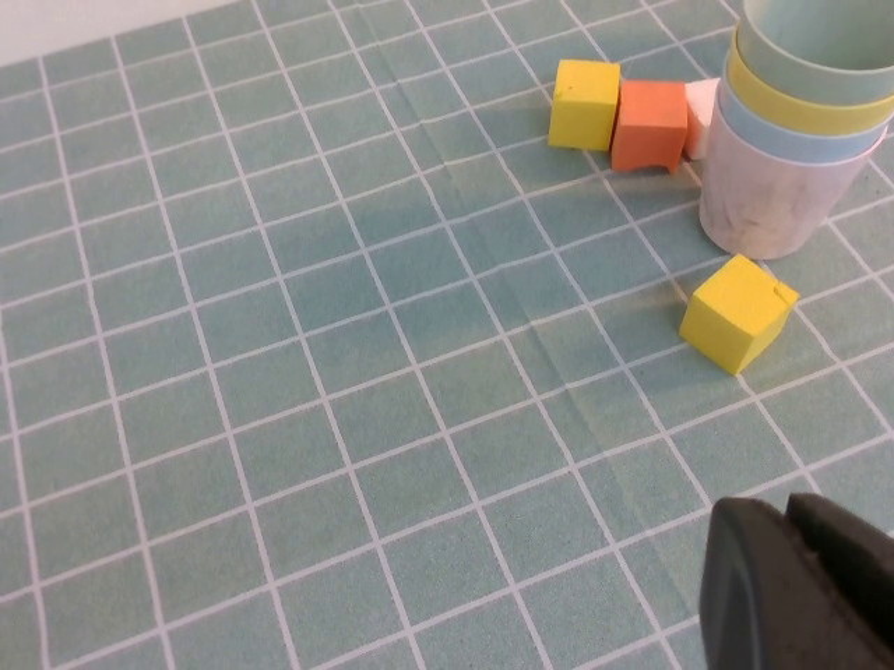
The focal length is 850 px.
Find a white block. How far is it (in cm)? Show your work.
Position in the image: (700, 91)
Edges: (700, 158), (702, 80)
Apparent size = √((702 − 700)² + (158 − 80)²) = 78 px
True size ≈ 4.3 cm
Depth = focal length × true size ÷ apparent size = 850 × 4.3 ÷ 78 = 46.9 cm
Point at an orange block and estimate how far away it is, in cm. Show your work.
Position in the image: (653, 117)
Edges: (648, 166), (651, 81)
Apparent size = √((651 − 648)² + (166 − 81)²) = 85 px
True size ≈ 4.7 cm
Depth = focal length × true size ÷ apparent size = 850 × 4.7 ÷ 85 = 47.0 cm
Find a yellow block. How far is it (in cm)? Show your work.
Position in the image: (736, 313)
Edges: (706, 354), (767, 272)
Apparent size = √((767 − 706)² + (354 − 272)²) = 102 px
True size ≈ 4.8 cm
Depth = focal length × true size ÷ apparent size = 850 × 4.8 ÷ 102 = 40.0 cm
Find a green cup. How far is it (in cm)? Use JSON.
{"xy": [824, 52], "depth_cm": 39.4}
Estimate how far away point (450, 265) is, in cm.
46.5
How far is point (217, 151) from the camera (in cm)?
51.9
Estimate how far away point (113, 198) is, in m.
0.499
